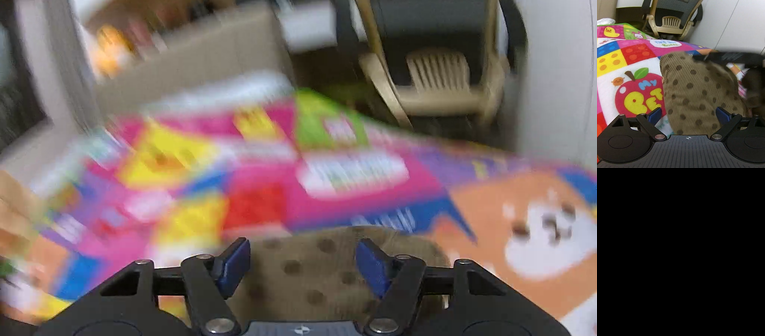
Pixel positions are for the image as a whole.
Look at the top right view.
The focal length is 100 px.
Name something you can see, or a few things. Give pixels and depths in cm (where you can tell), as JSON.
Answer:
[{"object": "bright patterned play mat", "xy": [623, 62], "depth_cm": 22.5}, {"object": "small striped pink-white cloth", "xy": [742, 89]}, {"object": "white wall panel", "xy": [733, 23], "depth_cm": 56.8}, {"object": "beige chair", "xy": [670, 23], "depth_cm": 79.1}]

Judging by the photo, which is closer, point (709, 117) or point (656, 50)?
point (709, 117)

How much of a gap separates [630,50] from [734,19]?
0.756 meters

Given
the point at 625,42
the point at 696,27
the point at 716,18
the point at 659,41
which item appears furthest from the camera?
the point at 696,27

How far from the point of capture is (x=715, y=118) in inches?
4.61

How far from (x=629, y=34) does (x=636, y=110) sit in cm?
61.9

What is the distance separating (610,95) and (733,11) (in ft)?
2.955

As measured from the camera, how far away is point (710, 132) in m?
0.107

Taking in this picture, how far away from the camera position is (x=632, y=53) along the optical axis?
25.9 cm

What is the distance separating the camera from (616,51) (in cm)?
24.5

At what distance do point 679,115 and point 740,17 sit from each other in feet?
2.620

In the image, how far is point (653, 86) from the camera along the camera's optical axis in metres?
0.204

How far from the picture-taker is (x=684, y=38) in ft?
3.736

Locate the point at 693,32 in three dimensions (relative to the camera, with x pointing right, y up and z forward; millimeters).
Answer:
(130, 606, 1005)

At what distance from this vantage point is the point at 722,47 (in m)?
0.728

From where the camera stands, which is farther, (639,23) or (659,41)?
(639,23)

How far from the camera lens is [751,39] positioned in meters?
0.485

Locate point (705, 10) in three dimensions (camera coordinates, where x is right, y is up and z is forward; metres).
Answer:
(0.236, 0.765, 0.767)
